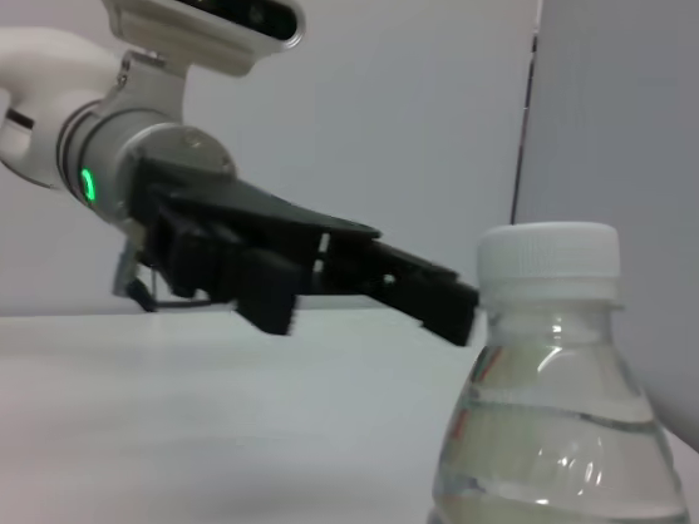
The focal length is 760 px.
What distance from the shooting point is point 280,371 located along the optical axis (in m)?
0.660

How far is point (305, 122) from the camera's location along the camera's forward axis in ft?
2.572

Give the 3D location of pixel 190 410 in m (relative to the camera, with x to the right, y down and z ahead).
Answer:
(-0.121, 0.113, 0.582)

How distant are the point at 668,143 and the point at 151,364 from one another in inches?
18.86

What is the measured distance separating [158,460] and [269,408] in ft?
0.349

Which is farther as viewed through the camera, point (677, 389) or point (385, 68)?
point (385, 68)

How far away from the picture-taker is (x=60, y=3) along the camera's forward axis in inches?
27.11

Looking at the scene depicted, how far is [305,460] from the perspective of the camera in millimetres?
524

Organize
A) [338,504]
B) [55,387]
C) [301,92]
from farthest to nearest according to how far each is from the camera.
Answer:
1. [301,92]
2. [55,387]
3. [338,504]

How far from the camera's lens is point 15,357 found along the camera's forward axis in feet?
2.140

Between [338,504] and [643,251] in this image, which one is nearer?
[338,504]

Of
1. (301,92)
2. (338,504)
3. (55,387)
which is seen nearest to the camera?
(338,504)

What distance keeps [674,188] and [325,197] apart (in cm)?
34.5

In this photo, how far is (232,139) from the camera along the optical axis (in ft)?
2.517

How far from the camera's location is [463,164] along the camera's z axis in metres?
0.853

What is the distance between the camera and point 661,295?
2.132 feet

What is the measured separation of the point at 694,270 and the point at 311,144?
1.266 ft

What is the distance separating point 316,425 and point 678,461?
0.269 meters

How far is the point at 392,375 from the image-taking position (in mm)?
673

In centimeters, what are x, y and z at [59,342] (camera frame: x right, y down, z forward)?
(-25.9, 7.3, 68.9)

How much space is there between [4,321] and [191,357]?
192 mm

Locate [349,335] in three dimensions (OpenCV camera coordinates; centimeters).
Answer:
(0.0, 7.3, 75.6)

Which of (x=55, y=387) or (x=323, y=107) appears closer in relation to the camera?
(x=55, y=387)
